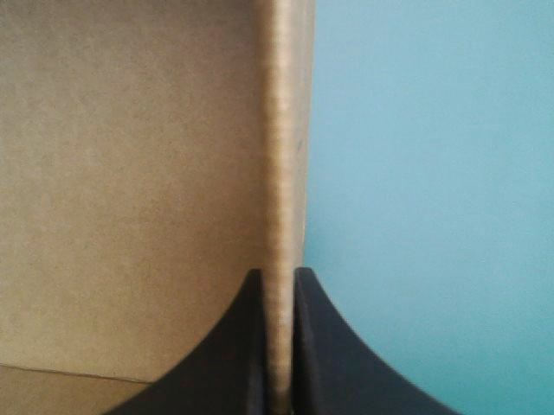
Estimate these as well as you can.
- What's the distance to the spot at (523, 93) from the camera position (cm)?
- 25.7 cm.
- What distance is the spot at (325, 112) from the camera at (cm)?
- 25.0 cm.
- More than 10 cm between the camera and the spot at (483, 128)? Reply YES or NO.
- YES.
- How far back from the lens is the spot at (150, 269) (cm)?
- 18.5 cm.
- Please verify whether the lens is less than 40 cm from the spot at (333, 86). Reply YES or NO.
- YES.
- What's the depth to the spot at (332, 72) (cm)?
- 25.0 cm.
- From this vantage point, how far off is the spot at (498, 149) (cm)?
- 25.5 cm.
